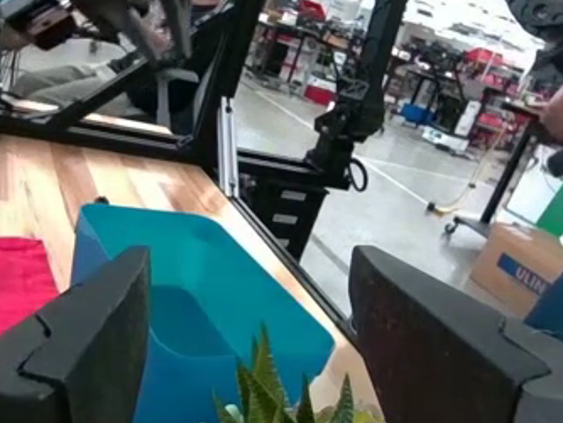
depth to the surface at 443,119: 4.7 m
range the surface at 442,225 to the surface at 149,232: 4.0 m
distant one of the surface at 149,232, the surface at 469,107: the surface at 469,107
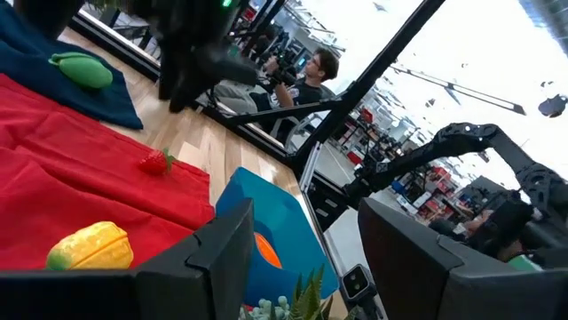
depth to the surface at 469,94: 3.7 m
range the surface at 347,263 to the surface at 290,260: 2.6 m
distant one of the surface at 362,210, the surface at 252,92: the surface at 252,92
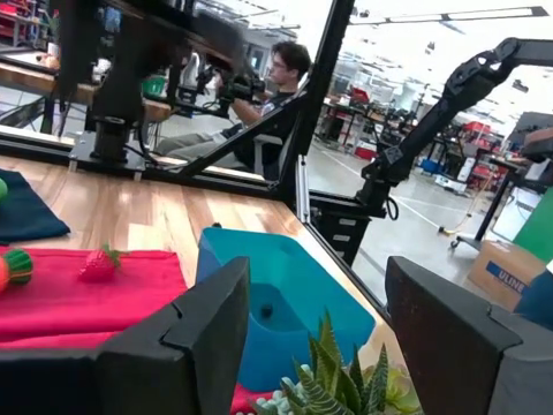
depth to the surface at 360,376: 0.2 m
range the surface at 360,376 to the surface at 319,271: 0.2 m
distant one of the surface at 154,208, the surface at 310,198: the surface at 310,198
